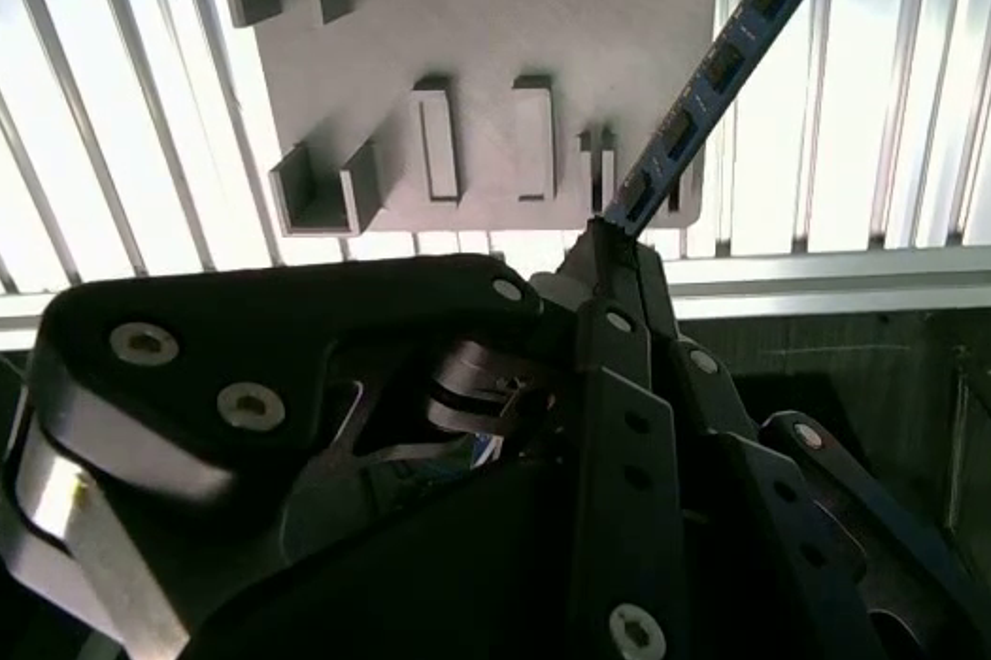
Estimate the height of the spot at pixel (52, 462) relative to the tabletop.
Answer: Its height is 304 millimeters.
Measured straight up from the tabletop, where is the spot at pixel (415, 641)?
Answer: Its height is 319 millimeters.
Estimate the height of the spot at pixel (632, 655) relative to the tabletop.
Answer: It's 318 millimeters up.
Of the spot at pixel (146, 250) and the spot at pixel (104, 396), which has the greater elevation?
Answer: The spot at pixel (104, 396) is higher.
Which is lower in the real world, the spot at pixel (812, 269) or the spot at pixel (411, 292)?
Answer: It's the spot at pixel (812, 269).
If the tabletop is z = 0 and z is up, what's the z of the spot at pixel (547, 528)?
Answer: Its height is 300 millimeters.
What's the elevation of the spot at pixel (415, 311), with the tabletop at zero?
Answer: It's 272 millimeters up.
